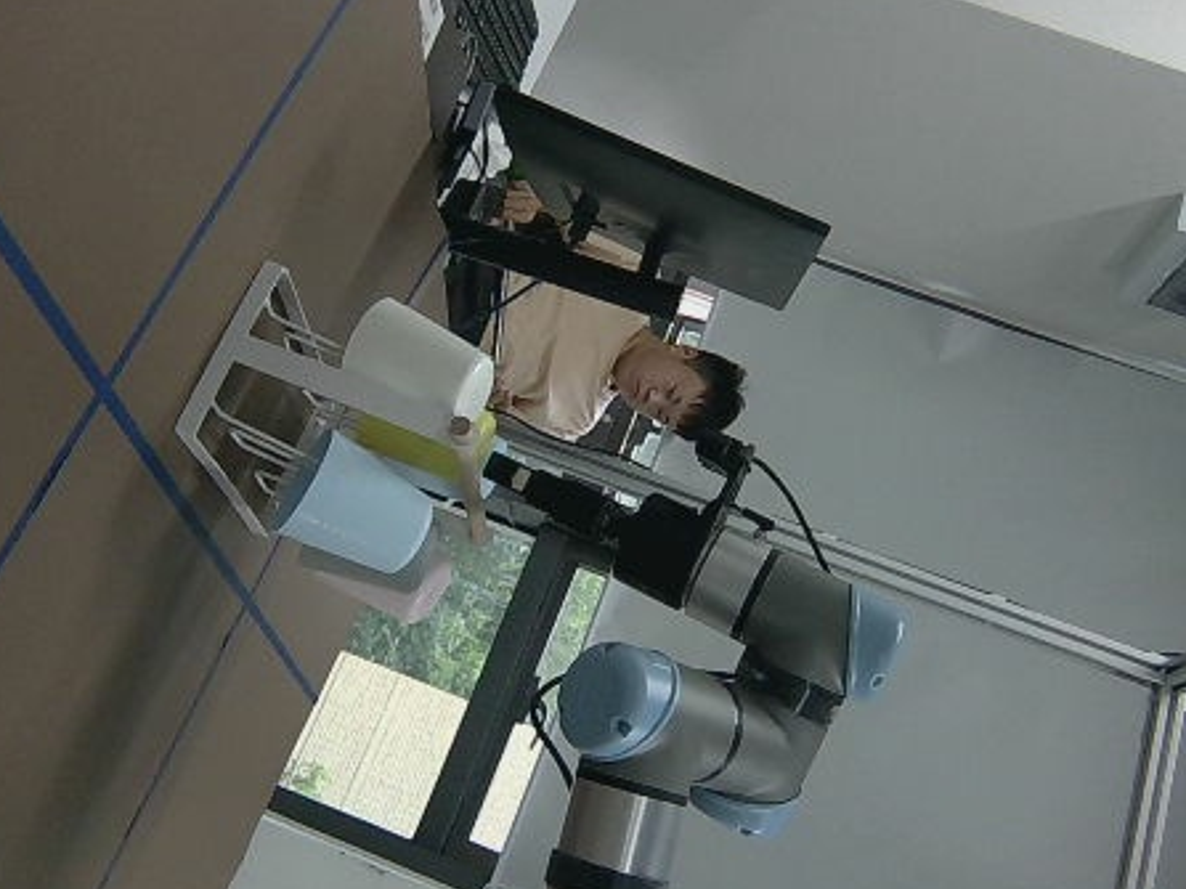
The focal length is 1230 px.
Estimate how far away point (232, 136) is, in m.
0.702
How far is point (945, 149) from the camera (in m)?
2.608
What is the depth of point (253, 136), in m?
0.728
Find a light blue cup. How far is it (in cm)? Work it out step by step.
Location: (340, 502)
Edges: (331, 553), (378, 458)
Apparent span = √((378 − 331)² + (553 − 458)²) = 106 px
True span ≈ 6.7 cm
Distance = focal length × true span ÷ apparent span = 1230 × 6.7 ÷ 106 = 77.7 cm
